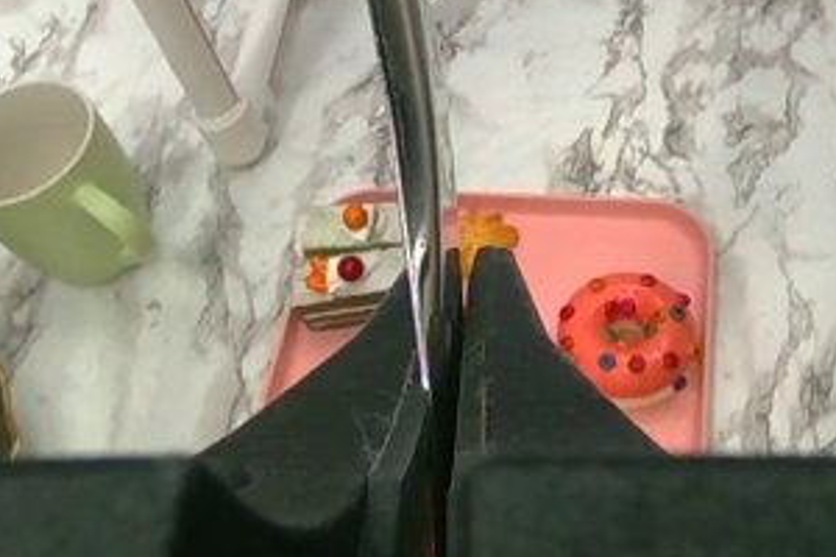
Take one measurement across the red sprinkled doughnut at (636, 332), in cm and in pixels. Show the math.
Real span ≈ 6.9 cm
Edges: (585, 284), (688, 387)
Span in the image = √((688 - 585)² + (387 - 284)²) = 146 px
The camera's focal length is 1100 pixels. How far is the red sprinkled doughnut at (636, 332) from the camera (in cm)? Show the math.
Depth = focal length × real span / span in the image = 1100 × 6.9 / 146 = 52.0 cm
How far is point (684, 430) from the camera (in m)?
0.52
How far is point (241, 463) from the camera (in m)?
0.08
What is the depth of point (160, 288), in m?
0.61
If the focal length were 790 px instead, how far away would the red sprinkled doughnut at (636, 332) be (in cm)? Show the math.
Depth = focal length × real span / span in the image = 790 × 6.9 / 146 = 37.3 cm
